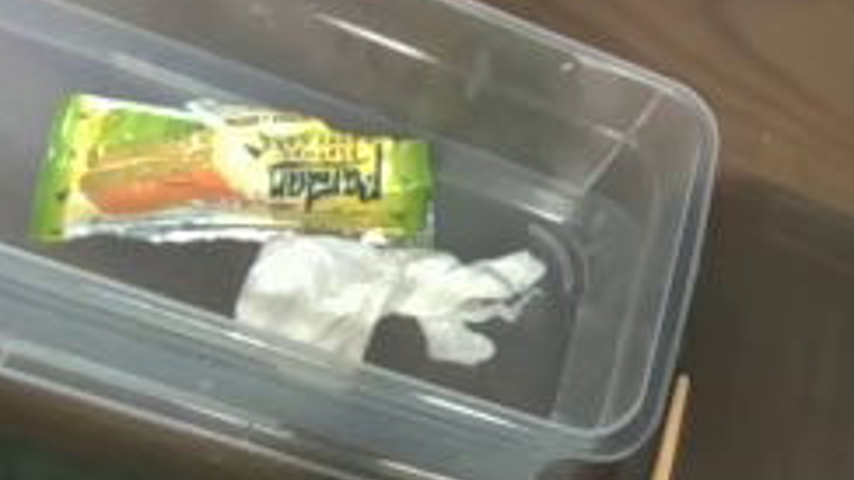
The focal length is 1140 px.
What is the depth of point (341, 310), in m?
0.396
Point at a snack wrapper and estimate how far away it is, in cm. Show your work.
Pixel: (215, 169)
Opposite edges: (44, 167), (432, 171)
Apparent size = √((432 - 44)² + (171 - 167)²) = 388 px
Physical size ≈ 13.4 cm
Depth = focal length × physical size / apparent size = 1140 × 13.4 / 388 = 39.4 cm
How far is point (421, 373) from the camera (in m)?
0.412
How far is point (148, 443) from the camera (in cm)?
38.3
